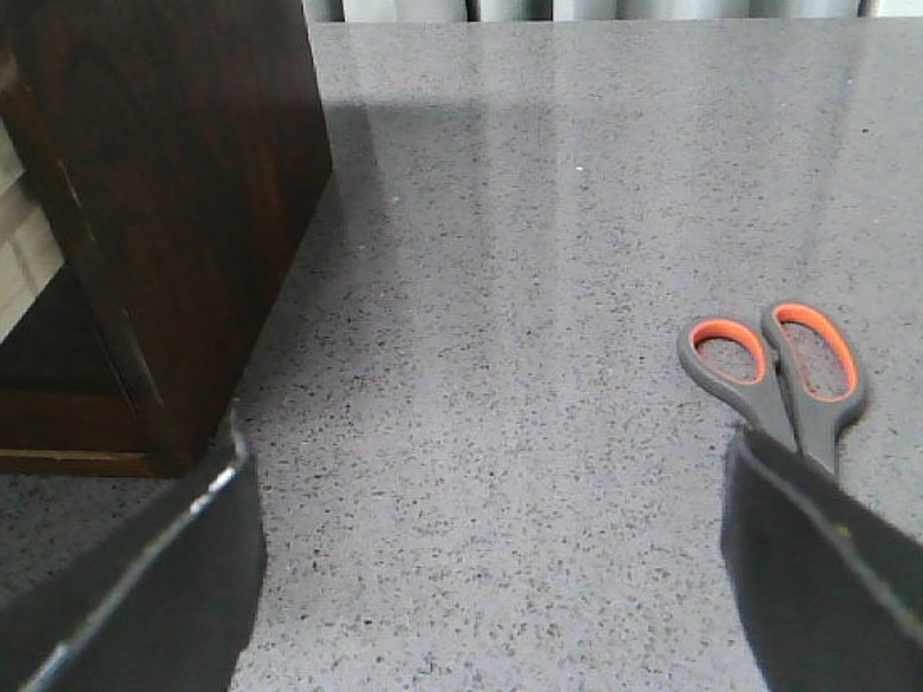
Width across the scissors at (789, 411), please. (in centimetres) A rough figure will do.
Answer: approximately 8 cm
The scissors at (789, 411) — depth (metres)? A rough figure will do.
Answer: approximately 0.35 m
